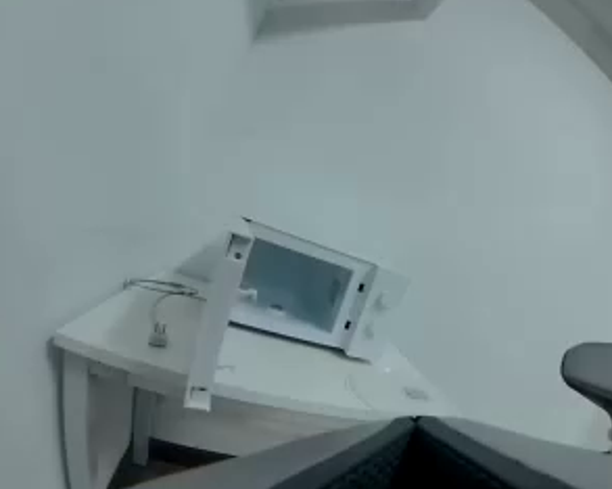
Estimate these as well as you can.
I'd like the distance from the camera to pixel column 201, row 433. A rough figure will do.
118 cm
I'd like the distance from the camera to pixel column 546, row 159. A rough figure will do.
110 cm
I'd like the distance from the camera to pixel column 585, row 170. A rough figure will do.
112 cm
